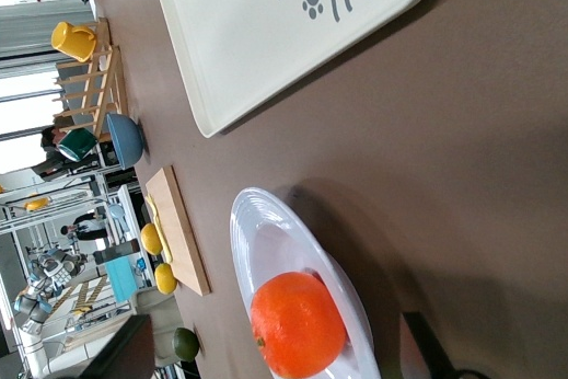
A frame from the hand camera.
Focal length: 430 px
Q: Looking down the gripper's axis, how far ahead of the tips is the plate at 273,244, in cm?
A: 18.7 centimetres
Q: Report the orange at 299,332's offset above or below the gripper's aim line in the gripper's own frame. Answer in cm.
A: down: 6.6 centimetres
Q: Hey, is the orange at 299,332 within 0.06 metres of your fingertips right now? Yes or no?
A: no
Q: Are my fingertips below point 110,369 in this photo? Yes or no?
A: no
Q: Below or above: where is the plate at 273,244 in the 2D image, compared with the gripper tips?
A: above
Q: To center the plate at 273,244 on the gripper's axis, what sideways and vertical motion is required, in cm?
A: left: 1.5 centimetres, then down: 2.9 centimetres
